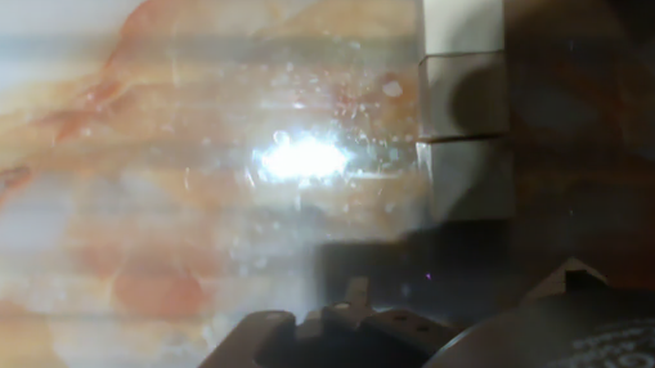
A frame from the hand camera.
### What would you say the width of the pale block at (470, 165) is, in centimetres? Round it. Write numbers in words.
Three centimetres

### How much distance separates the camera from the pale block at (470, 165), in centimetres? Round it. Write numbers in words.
Twenty-one centimetres

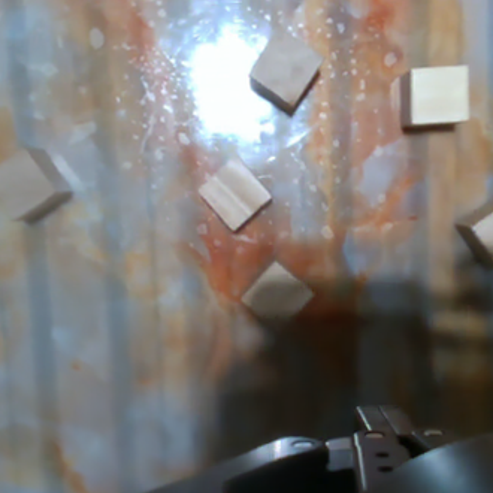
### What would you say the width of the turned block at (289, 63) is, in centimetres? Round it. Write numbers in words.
Three centimetres

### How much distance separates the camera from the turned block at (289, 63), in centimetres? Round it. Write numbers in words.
Thirty-six centimetres

